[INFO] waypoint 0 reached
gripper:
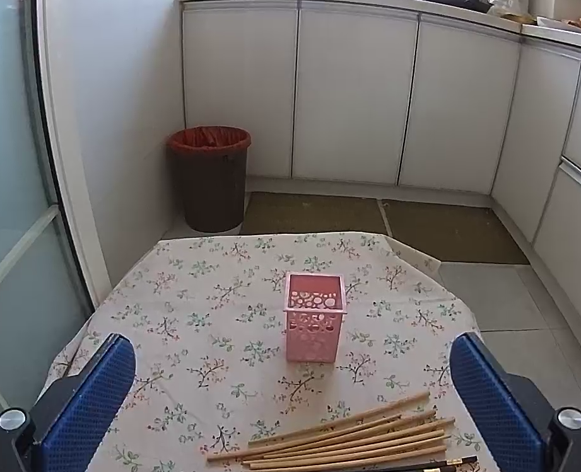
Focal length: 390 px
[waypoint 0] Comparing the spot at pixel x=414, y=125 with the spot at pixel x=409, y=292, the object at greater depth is the spot at pixel x=414, y=125.
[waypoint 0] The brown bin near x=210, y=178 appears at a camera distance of 1.165 m.
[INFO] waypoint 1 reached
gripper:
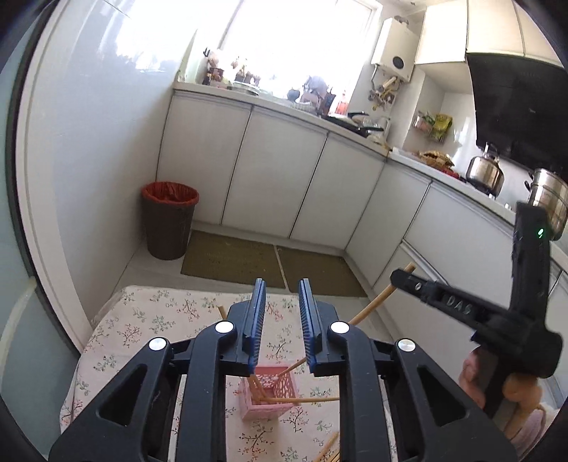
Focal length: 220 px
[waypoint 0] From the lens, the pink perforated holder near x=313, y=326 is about 0.479 m away.
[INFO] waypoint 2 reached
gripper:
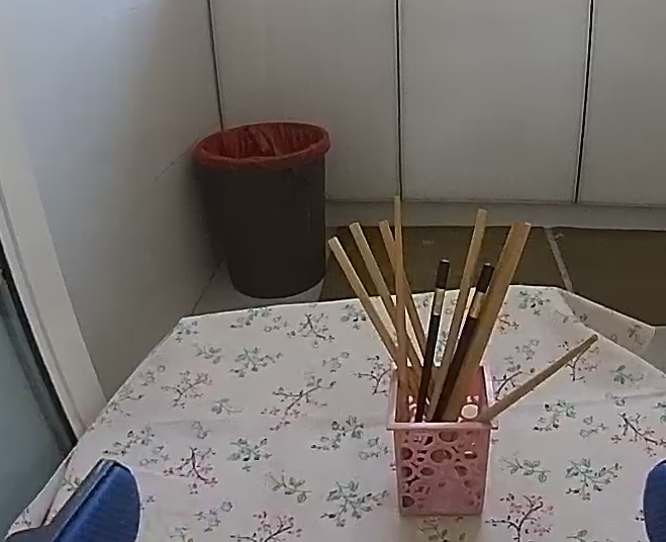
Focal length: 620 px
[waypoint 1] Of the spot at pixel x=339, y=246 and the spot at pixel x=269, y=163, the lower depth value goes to the spot at pixel x=269, y=163.
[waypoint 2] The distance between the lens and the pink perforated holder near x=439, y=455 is 0.433 m.
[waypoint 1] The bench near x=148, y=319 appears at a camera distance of 0.375 m.
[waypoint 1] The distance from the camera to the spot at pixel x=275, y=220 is 1.231 m.
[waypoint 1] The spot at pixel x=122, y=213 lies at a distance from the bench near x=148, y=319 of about 0.502 m.
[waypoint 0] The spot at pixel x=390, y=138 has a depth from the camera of 1.348 m.
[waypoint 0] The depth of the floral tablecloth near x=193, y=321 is 0.574 m.
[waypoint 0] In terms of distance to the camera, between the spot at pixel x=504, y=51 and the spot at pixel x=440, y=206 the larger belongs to the spot at pixel x=440, y=206.
